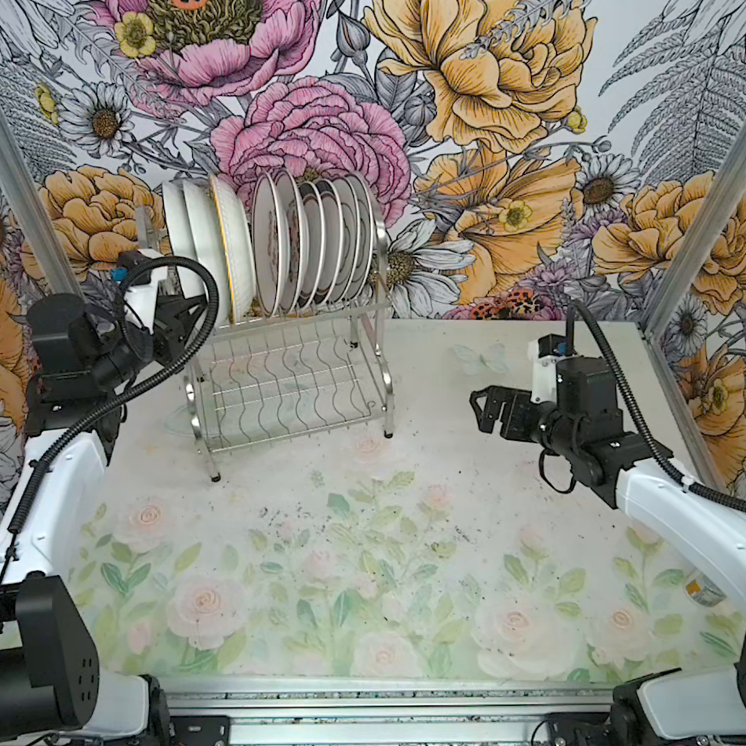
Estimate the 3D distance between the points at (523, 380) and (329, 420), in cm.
38.1
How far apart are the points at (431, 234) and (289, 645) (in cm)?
74.2
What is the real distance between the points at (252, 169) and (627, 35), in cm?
60.2
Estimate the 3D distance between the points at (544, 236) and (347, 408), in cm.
49.3
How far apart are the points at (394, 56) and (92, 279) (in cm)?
71.1
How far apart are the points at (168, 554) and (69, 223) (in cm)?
62.3
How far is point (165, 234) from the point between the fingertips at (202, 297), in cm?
9.6
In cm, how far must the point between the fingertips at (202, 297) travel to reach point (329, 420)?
34.6
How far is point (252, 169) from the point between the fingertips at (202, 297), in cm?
34.9
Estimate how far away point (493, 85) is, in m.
0.912
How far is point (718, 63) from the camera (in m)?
0.888
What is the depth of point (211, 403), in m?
1.082
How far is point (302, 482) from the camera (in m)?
1.004
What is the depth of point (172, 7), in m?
0.825
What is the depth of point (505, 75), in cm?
90.2
